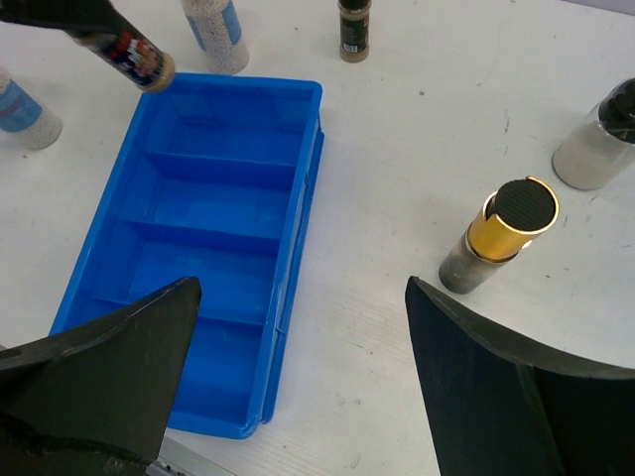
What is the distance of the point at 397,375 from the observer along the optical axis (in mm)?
382

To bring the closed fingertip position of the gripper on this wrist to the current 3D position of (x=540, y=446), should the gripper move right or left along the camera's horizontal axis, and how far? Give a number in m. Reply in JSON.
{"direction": "right", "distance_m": 0.043}

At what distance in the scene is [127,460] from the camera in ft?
0.316

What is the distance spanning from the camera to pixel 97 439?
0.083 m

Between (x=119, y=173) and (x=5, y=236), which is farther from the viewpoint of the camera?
(x=5, y=236)

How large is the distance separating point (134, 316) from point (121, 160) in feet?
1.141

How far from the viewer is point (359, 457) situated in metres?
0.360

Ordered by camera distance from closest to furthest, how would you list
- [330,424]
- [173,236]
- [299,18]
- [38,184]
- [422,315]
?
[422,315] < [330,424] < [173,236] < [38,184] < [299,18]

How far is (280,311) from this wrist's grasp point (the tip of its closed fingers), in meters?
0.211

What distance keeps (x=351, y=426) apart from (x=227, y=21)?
1.564ft

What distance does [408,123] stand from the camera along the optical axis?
1.582 ft

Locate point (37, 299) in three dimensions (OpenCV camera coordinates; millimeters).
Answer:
(-322, 64, 442)

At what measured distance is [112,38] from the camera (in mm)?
288

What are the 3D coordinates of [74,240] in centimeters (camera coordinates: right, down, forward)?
(-29.3, -0.4, 46.4)

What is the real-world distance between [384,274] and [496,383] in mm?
345

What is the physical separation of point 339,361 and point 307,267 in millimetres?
106

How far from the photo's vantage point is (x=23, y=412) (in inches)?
2.46

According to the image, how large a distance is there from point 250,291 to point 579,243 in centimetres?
35.7

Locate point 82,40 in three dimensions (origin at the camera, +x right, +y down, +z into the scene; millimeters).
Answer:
(-169, -147, 276)

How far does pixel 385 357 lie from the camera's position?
15.30 inches

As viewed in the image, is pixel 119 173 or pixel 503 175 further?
pixel 503 175

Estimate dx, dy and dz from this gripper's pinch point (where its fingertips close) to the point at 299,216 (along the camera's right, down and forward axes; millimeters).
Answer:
(-12, -44, 238)

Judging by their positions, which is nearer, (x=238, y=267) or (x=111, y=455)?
(x=111, y=455)

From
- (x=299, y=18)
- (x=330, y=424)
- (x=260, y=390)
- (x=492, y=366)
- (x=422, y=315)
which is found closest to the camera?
(x=492, y=366)

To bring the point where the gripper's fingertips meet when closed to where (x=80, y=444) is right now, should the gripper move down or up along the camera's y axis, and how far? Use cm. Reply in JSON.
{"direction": "down", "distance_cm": 2.4}

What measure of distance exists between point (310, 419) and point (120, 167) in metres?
0.316

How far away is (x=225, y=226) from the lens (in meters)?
0.449
